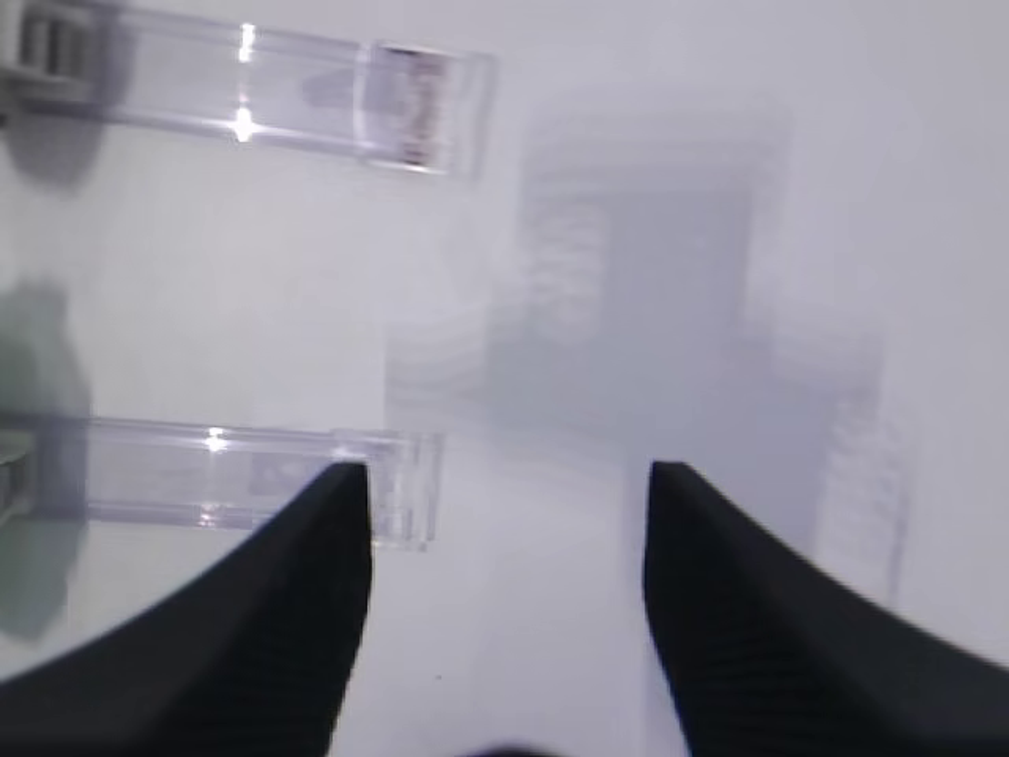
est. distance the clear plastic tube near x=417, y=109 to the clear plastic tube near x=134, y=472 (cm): 14.9
